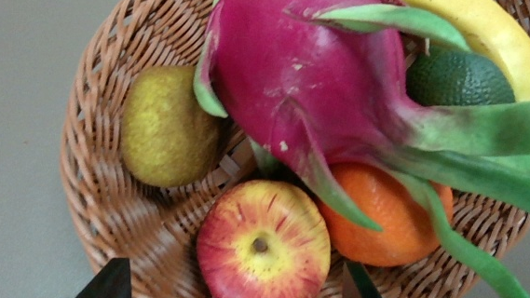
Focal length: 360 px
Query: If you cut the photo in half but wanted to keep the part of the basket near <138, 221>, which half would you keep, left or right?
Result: left
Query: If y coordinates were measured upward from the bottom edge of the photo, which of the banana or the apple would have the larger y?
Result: the banana
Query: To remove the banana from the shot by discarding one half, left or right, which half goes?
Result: right
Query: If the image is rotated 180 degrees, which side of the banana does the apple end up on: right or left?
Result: right
